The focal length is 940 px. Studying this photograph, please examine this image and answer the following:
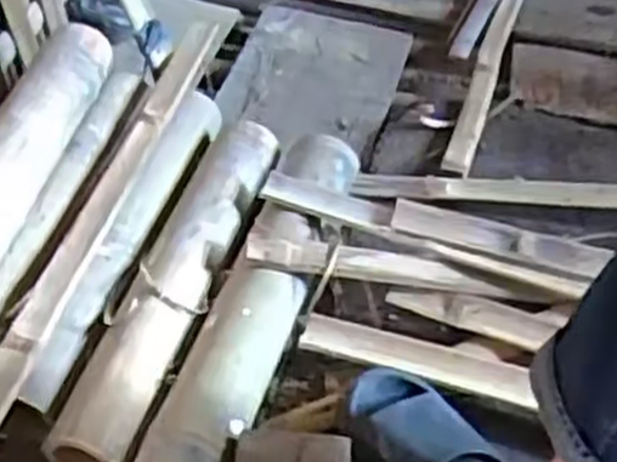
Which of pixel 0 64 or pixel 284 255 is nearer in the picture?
pixel 284 255

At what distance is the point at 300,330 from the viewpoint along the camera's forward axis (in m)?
1.06

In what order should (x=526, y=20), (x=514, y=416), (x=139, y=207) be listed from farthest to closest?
(x=526, y=20) > (x=139, y=207) > (x=514, y=416)

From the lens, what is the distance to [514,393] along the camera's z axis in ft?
3.23

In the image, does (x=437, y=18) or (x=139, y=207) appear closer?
(x=139, y=207)

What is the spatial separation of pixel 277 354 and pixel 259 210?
0.597 feet

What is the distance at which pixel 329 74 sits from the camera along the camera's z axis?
1.42 meters

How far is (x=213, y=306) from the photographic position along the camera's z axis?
1.01 metres

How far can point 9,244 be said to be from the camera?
102.7 cm

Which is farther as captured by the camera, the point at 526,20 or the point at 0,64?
the point at 526,20

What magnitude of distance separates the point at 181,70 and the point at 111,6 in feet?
0.81

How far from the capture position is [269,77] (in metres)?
1.41

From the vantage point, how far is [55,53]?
1.19m

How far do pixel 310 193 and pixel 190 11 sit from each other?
0.54 metres

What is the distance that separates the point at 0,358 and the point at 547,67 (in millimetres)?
909

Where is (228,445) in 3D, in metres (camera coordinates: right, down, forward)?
(-0.076, 0.204, 0.900)

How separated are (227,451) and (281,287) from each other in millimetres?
208

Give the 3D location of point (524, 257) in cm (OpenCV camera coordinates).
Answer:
(23.8, 2.9, 105.2)

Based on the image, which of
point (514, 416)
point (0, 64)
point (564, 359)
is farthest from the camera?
point (0, 64)

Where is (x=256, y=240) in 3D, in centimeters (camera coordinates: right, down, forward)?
(-5.7, 1.1, 104.7)

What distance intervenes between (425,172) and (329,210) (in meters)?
0.22

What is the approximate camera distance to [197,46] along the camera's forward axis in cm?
130.5

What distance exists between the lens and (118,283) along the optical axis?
1.07 m
